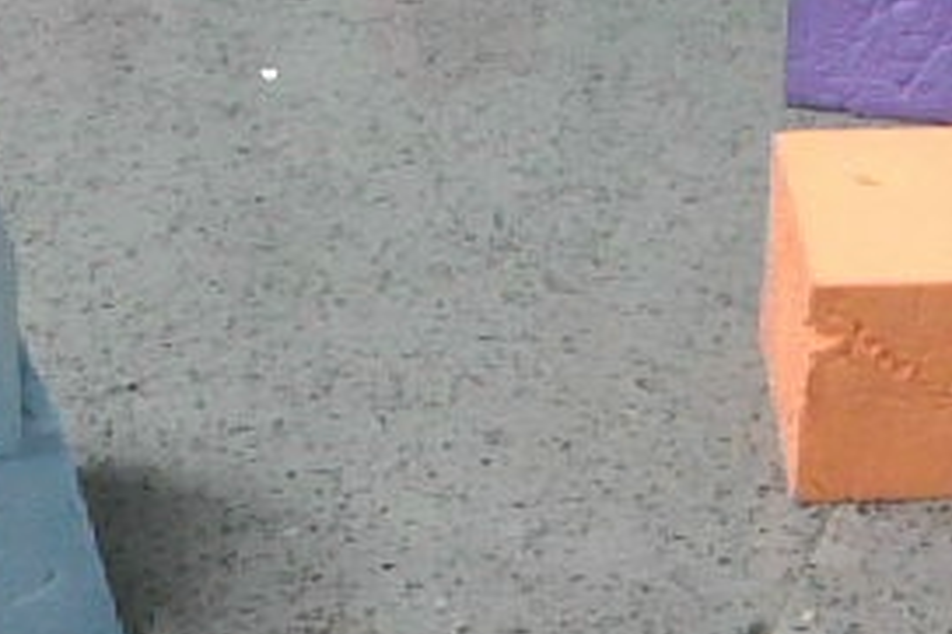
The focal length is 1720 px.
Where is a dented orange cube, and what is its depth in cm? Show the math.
Location: (943, 281)
Edge pixels: (935, 131), (944, 495)
Size in pixels = sqrt((944 - 935)^2 + (495 - 131)^2) = 364 px
True size: about 8.0 cm
Depth = focal length * true size / size in pixels = 1720 * 8.0 / 364 = 37.8 cm
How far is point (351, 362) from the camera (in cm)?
41.6
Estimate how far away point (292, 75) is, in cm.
52.2
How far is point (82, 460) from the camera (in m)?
0.388
